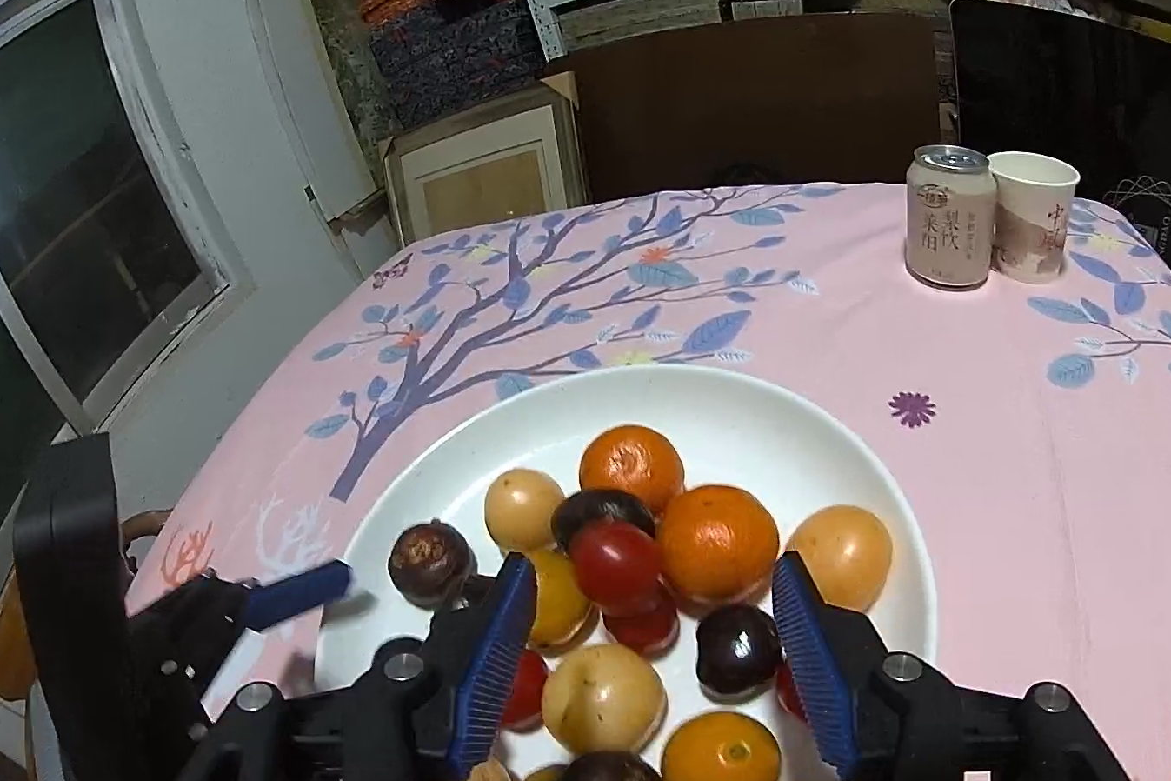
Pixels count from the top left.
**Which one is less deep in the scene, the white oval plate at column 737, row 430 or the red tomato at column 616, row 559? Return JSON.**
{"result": "red tomato"}

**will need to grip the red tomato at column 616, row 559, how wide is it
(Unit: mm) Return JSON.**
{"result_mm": 28}

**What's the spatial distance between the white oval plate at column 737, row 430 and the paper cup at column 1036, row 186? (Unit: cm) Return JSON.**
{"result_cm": 26.1}

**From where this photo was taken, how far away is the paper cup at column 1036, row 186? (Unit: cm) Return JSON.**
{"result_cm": 25.6}

